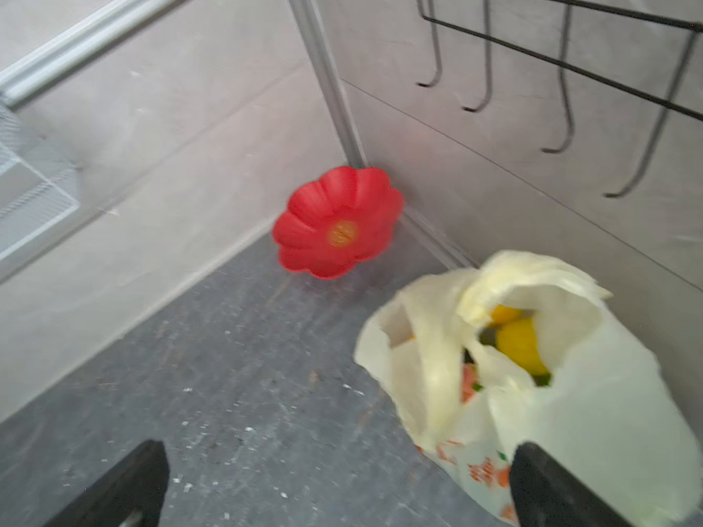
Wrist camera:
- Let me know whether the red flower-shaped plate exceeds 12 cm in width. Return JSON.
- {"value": true}
